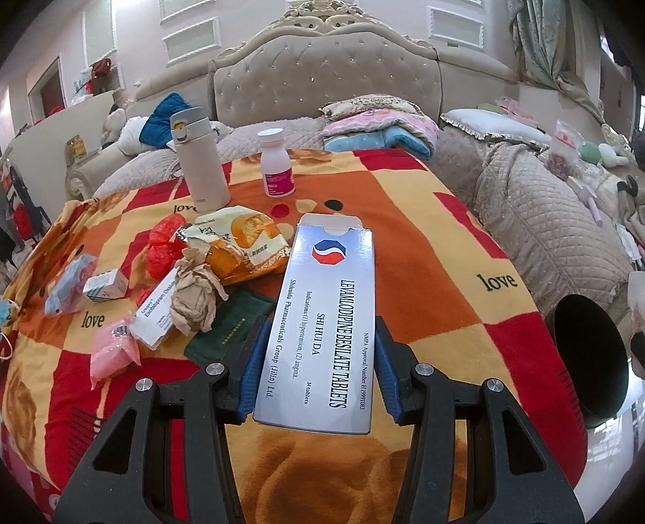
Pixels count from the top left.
If you set aside whichever of the dark green pouch and the white thermos is farther from the camera, is the white thermos what remains?
no
Is it false that the pink-labelled pill bottle near column 276, row 165 is closer to the camera than the crumpled brown tissue?
yes
Tapping the white thermos on its right edge sends it which way, toward the centre or away from the centre of the image?
away from the centre
Compared with the crumpled brown tissue, does the pink-labelled pill bottle near column 276, row 165 need the focus ring turned more toward infinity?
yes
If someone viewed this photo upside down, would the dark green pouch look lower than the white thermos to them?
no
Sorting items by how far they are from the camera, closest first, does the dark green pouch come after the white thermos?
no
